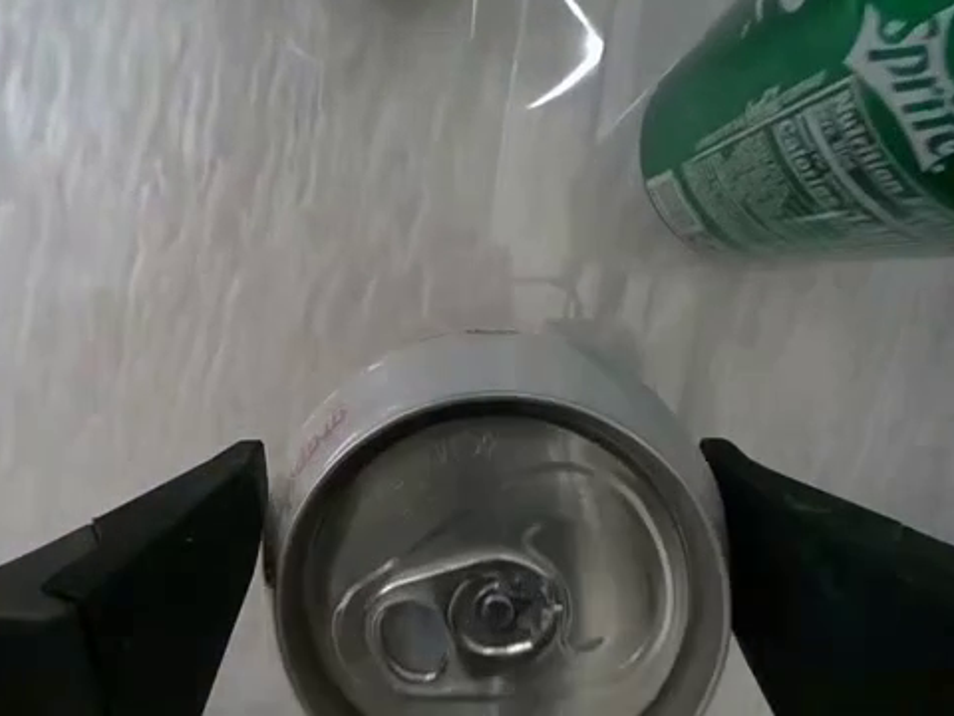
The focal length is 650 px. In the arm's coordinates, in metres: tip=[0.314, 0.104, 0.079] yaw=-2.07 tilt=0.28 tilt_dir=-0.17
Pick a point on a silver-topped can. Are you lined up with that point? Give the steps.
Silver-topped can: pixel (493, 537)
Spot straight below the gripper: (483, 475)
Gap right in the image ≈ 0.002 m
Gap up in the image ≈ -0.006 m
Image right, in the arm's axes = (cos(yaw), sin(yaw)) = (cos(-2.07), sin(-2.07)) = (-0.479, -0.878)
Image up, in the arm's axes = (-sin(yaw), cos(yaw)) = (0.878, -0.479)
Move = gap right × image right + gap up × image up = 0.002 × (-0.479, -0.878) + (-0.006) × (0.878, -0.479) = (-0.006, 0.001) m
Goal = tip + move = (0.314, 0.104) + (-0.006, 0.001) = (0.308, 0.105) m
Distance to move = √((-0.006)² + 0.001²) = 0.006 m
Lined up (within 0.02 m)? 0.006 < 0.02, so yes
